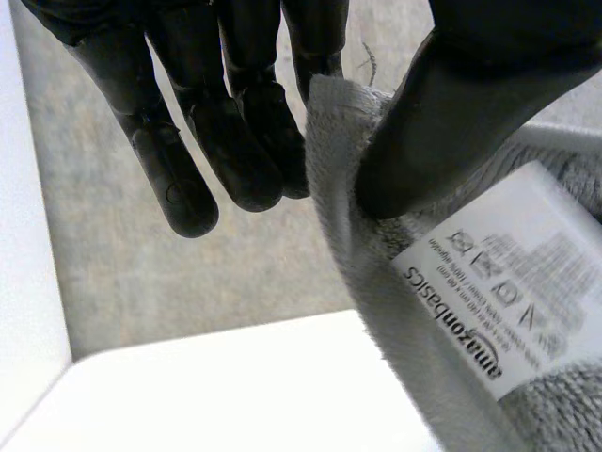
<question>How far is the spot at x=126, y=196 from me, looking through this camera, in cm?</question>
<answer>63.6 centimetres</answer>
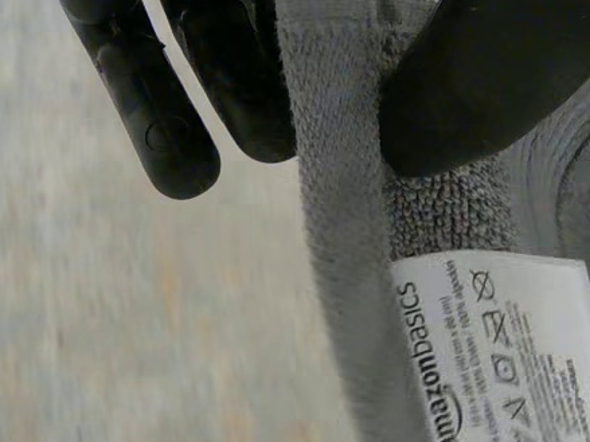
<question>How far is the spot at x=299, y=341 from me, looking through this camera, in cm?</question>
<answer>54.7 centimetres</answer>
